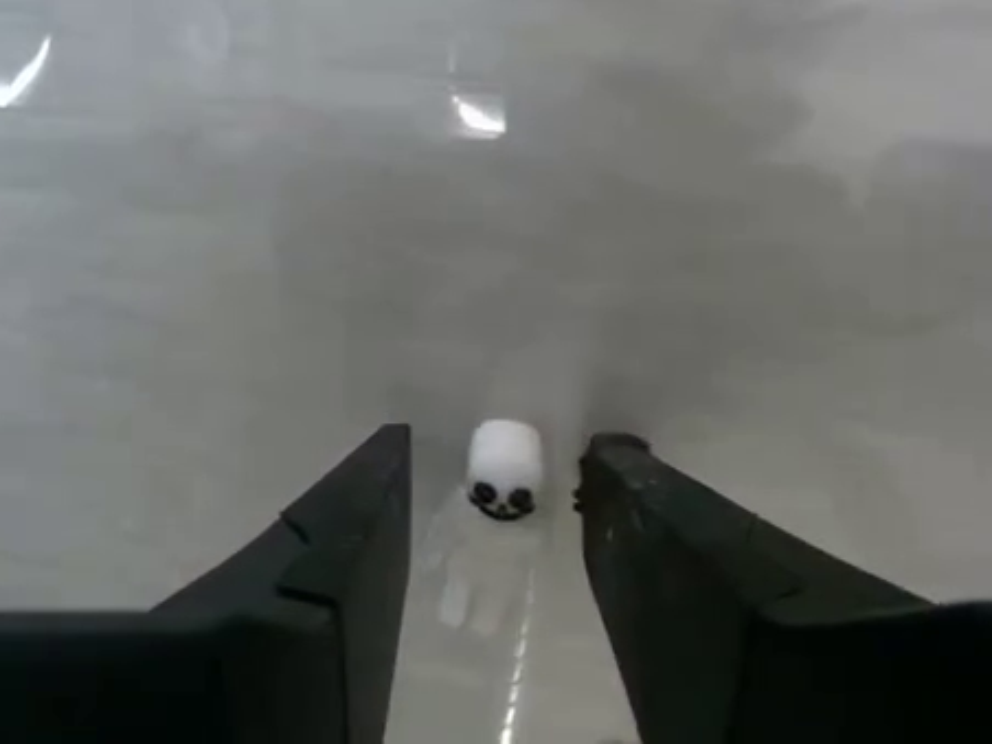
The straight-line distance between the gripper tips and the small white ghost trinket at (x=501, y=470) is 0.6 cm.
